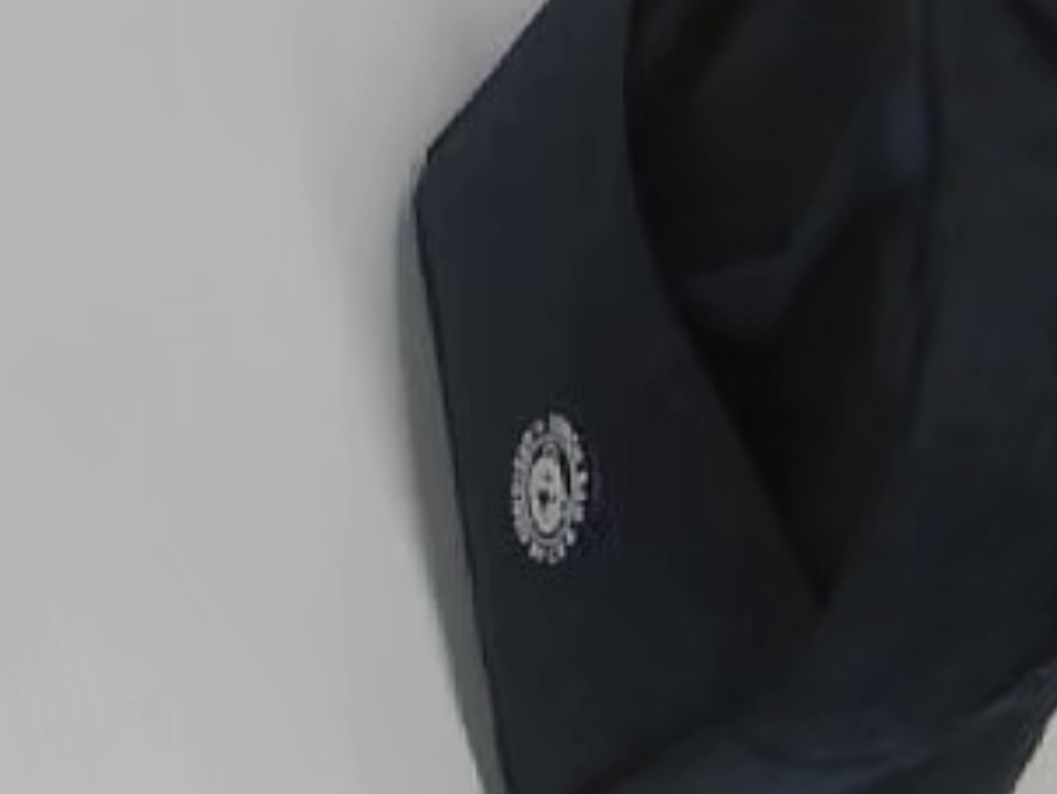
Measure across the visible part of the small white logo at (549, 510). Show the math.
Physical span ≈ 3.3 cm
Edge pixels: (549, 417), (549, 564)
Span in the image = 564 − 417 = 147 px
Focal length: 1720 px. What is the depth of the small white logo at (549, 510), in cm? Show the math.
Distance from the camera = focal length × physical span / span in the image = 1720 × 3.3 / 147 = 38.6 cm
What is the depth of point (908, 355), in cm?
28.0
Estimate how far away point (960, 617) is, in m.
0.302
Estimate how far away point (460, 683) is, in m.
0.433
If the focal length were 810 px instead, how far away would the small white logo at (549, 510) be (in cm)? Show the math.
Distance from the camera = focal length × physical span / span in the image = 810 × 3.3 / 147 = 18.2 cm
